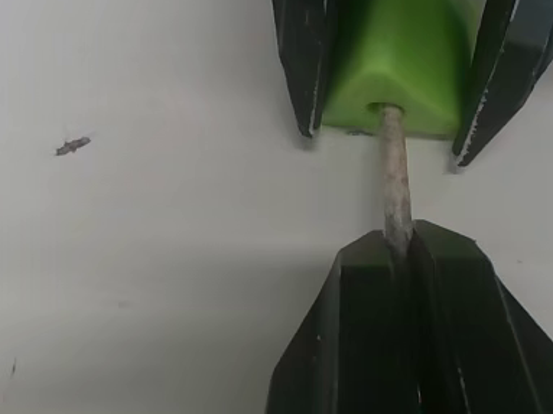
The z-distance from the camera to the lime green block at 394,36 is 10.1 cm.
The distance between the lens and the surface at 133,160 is 12.5 cm.
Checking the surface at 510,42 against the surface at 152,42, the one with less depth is the surface at 510,42.
